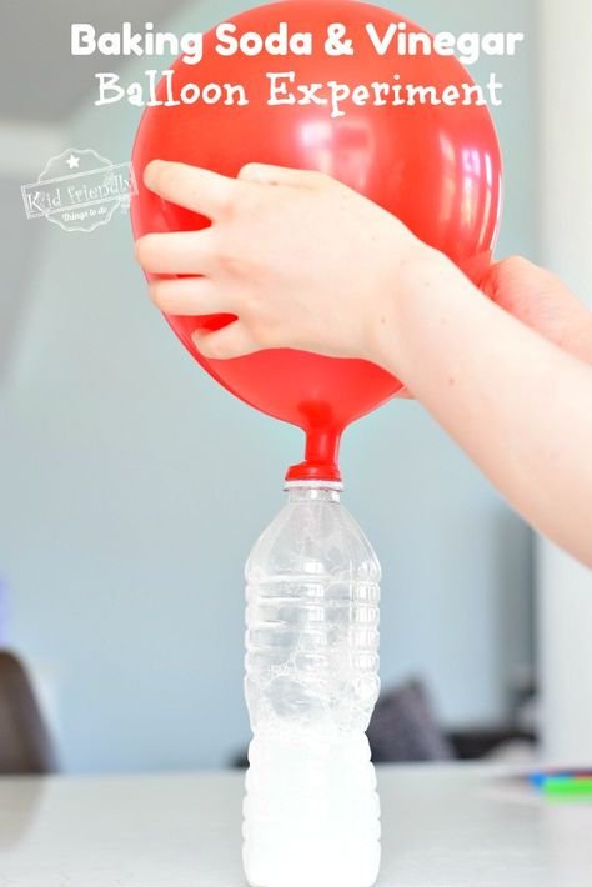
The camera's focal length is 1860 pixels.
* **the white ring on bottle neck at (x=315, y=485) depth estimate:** 914 mm.
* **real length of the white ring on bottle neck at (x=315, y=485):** 29 mm.
